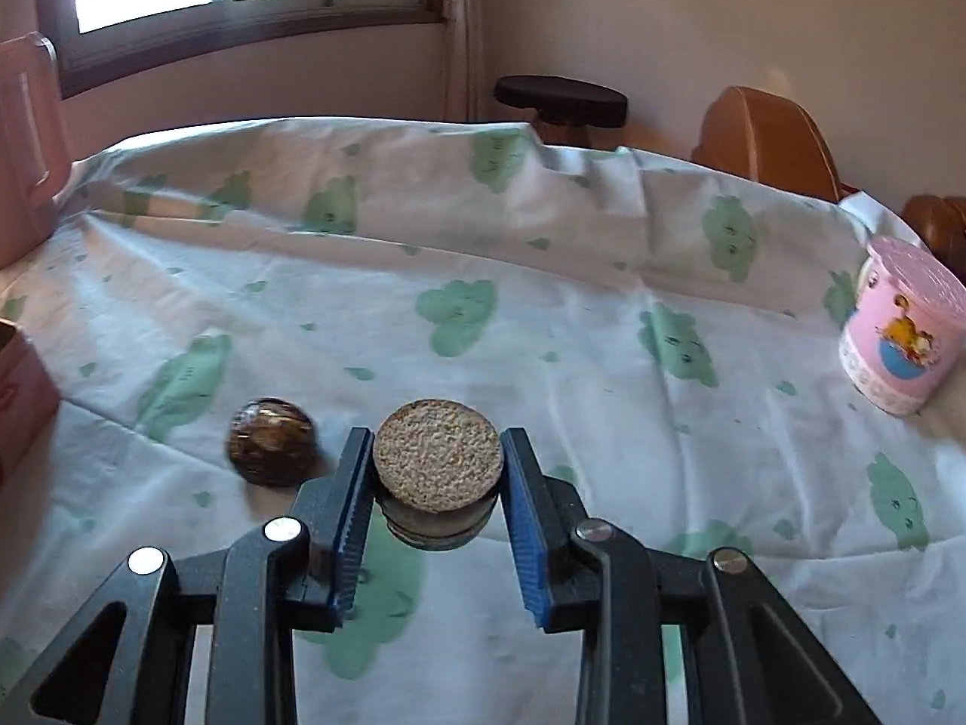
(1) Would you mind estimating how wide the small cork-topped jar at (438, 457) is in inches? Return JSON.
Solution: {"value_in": 1.1}
